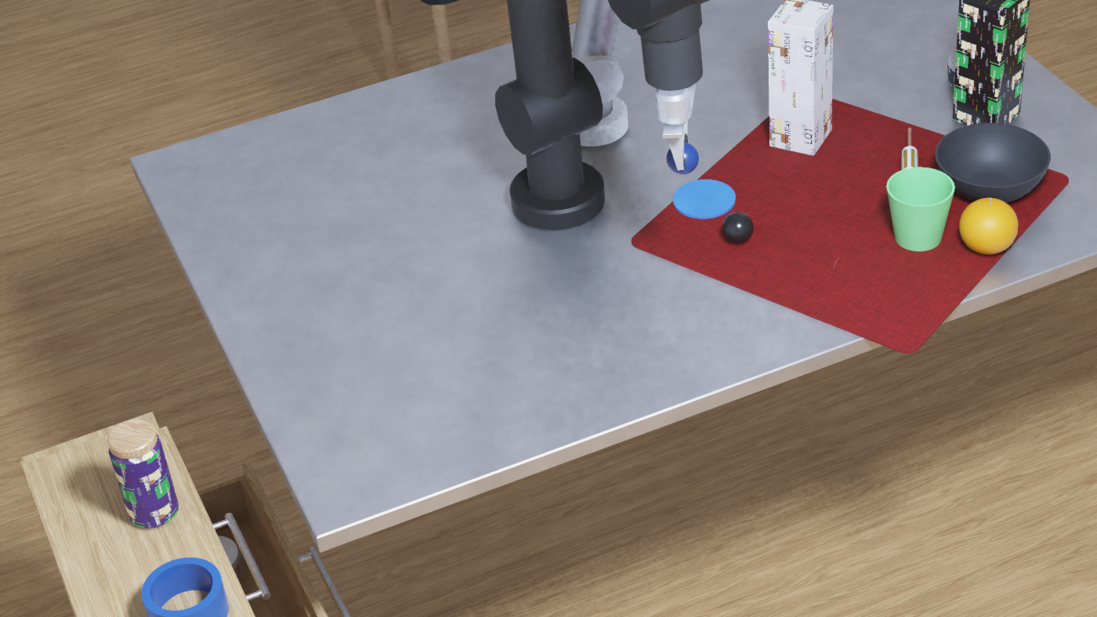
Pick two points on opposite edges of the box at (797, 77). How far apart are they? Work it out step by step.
Real span ~ 9.0 cm
Edge pixels: (769, 77), (831, 77)
Apparent span = 831 - 769 = 62 px
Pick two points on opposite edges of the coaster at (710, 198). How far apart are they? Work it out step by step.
Real span ~ 8.6 cm
Edge pixels: (673, 198), (735, 198)
Apparent span = 735 - 673 = 62 px
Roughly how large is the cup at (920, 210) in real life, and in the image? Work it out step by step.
Real span ~ 11.3 cm
Edge pixels: (920, 167), (920, 250)
Apparent span = 250 - 167 = 83 px
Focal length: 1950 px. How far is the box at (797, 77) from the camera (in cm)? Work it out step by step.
Depth = focal length * real span / apparent span = 1950 * 9.0 / 62 = 283.1 cm
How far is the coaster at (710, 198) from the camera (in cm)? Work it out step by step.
Depth = focal length * real span / apparent span = 1950 * 8.6 / 62 = 270.5 cm
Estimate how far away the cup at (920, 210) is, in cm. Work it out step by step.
Depth = focal length * real span / apparent span = 1950 * 11.3 / 83 = 265.5 cm
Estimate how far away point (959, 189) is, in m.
2.635
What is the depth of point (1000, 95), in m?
2.756
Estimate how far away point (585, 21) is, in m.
2.756
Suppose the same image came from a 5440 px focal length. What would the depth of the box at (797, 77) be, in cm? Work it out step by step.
Depth = focal length * real span / apparent span = 5440 * 9.0 / 62 = 789.7 cm
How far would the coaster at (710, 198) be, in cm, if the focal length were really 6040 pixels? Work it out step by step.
Depth = focal length * real span / apparent span = 6040 * 8.6 / 62 = 837.8 cm
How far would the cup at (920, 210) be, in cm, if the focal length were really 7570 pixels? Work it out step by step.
Depth = focal length * real span / apparent span = 7570 * 11.3 / 83 = 1030.6 cm
